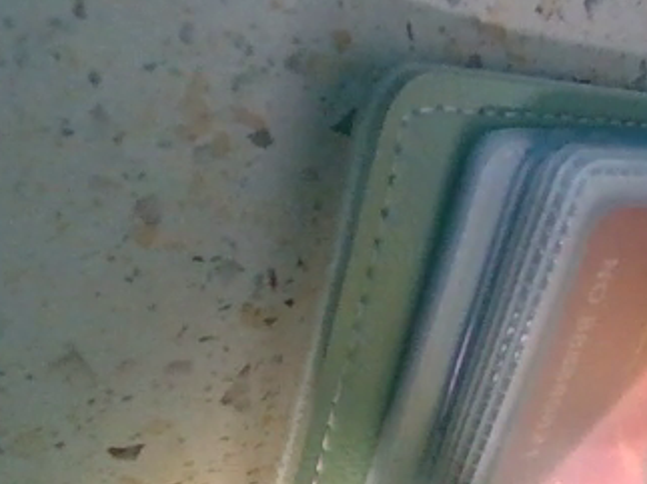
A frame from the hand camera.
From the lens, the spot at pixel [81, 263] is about 6.6 centimetres away.
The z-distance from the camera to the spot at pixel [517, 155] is 7.3 centimetres.
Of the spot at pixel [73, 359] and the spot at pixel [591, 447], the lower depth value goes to the spot at pixel [73, 359].
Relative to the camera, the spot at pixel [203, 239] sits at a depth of 7.1 centimetres.
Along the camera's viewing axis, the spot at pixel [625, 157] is 7.7 centimetres out.
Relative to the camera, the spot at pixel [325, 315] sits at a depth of 8.1 centimetres.
